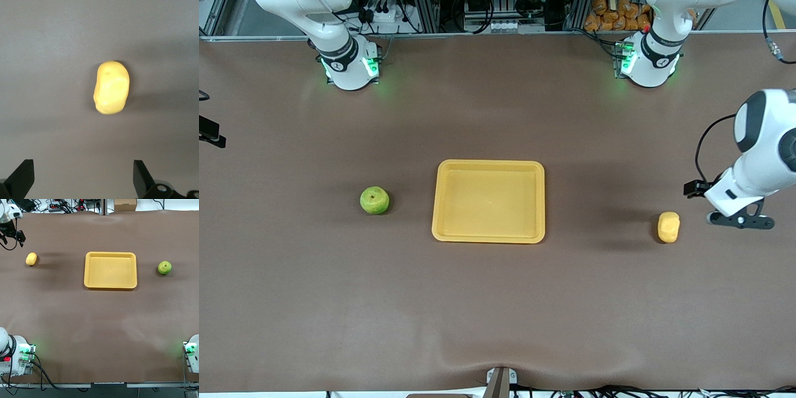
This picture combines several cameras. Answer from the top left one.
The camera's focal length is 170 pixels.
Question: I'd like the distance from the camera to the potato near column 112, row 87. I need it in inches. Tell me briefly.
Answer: The depth of the potato near column 112, row 87 is 10.4 in.

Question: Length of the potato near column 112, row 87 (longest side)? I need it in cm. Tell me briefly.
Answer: The span of the potato near column 112, row 87 along its longest direction is 8.8 cm.

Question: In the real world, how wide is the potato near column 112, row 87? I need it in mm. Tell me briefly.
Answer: To fit around the potato near column 112, row 87, the fingers should spread 54 mm.

